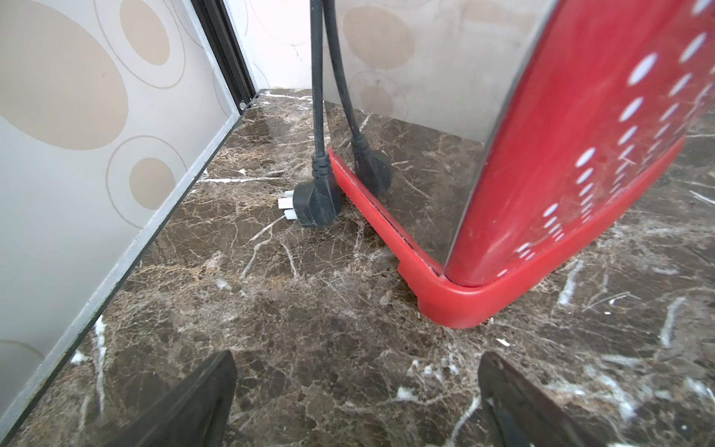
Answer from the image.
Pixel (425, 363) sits 0.153 m from the camera.
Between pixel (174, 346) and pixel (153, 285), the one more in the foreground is pixel (174, 346).
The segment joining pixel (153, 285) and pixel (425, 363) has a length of 0.213 m.
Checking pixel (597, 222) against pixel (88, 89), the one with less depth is pixel (597, 222).
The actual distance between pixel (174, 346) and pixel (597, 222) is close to 0.294 m.
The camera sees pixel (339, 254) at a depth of 0.203 m.
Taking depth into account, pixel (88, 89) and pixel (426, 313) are 0.350 m apart.
